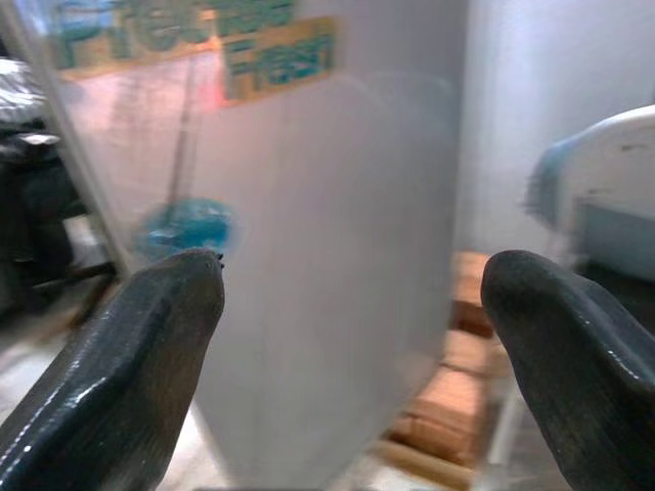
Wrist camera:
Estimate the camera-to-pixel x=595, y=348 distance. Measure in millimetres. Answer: 64
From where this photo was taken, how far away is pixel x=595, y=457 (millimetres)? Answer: 65
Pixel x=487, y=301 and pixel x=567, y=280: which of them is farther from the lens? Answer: pixel x=487, y=301
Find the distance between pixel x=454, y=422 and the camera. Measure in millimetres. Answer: 803
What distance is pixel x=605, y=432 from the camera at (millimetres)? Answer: 63
